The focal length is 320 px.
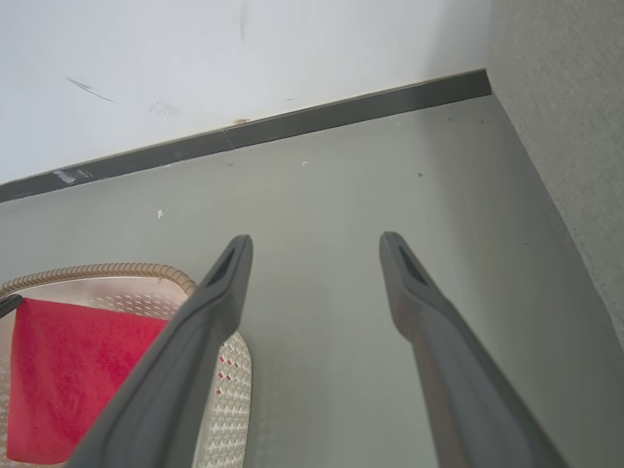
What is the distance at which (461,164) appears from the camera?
1.374ft

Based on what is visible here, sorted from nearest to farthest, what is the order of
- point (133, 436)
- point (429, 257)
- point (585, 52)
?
point (133, 436) → point (585, 52) → point (429, 257)

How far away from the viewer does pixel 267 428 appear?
0.323 m

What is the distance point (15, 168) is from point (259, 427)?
644 mm

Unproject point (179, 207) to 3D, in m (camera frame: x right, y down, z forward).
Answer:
(-0.211, -0.044, 0.504)

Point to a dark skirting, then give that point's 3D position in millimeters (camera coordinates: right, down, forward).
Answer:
(272, 129), at (-61, -166, 503)

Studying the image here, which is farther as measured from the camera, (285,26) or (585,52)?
(285,26)

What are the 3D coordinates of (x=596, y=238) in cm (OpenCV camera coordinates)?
(18.1, 0.3, 20.5)

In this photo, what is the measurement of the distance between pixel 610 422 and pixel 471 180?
10.67 inches

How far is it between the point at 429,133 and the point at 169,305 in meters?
0.401

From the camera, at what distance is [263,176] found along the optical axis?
49.2 centimetres

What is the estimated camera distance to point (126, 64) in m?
0.398

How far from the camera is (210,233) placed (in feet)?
1.520

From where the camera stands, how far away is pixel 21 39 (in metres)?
0.357

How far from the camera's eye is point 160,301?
316mm

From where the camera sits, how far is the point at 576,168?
0.211 meters

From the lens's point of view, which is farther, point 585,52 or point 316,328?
point 316,328

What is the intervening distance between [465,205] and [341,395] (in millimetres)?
259
